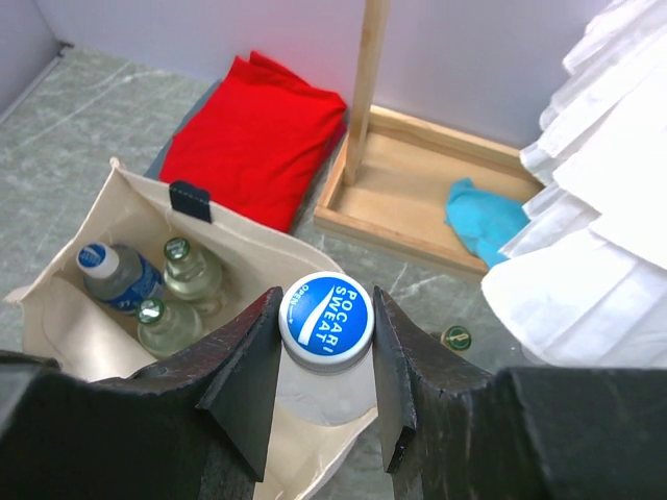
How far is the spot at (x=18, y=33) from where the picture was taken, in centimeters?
73 centimeters

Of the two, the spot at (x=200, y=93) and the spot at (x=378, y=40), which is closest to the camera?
the spot at (x=378, y=40)

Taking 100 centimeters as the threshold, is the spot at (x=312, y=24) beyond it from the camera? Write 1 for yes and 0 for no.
0

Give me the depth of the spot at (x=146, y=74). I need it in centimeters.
76 centimeters

